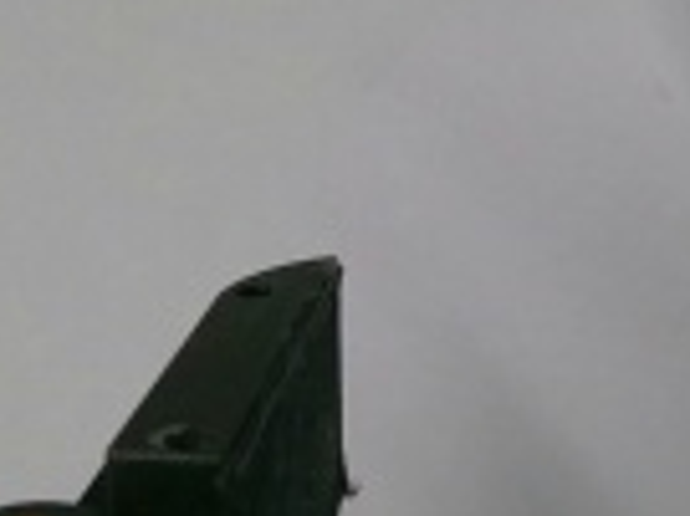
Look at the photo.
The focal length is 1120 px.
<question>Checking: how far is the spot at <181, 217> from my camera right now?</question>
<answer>196 mm</answer>
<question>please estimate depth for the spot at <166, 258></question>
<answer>193 mm</answer>
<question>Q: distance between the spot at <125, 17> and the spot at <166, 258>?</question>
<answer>61 mm</answer>
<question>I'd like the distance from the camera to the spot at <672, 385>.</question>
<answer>156 mm</answer>
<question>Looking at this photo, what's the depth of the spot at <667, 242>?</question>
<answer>168 mm</answer>
